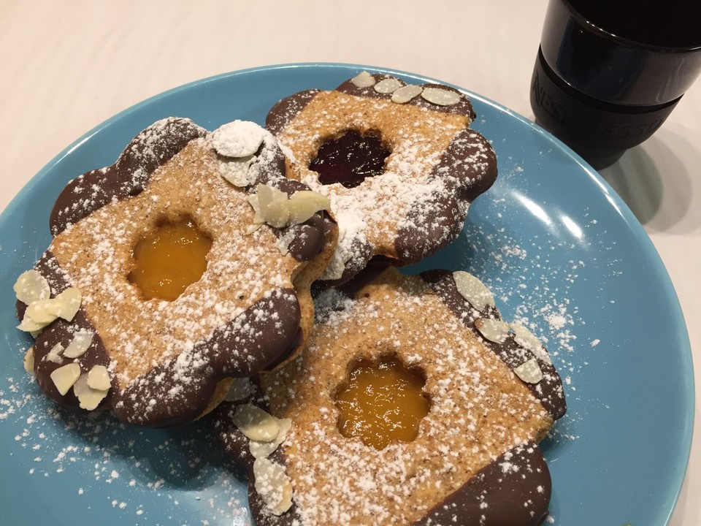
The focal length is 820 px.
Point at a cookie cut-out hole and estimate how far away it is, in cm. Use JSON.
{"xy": [382, 402], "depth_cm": 20.6}
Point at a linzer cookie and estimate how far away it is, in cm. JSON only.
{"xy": [175, 274], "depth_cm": 21.1}
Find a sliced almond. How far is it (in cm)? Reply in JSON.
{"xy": [273, 485], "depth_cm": 19.2}
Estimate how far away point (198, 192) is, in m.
0.213
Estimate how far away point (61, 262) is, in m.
0.214
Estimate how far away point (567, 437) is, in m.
0.209
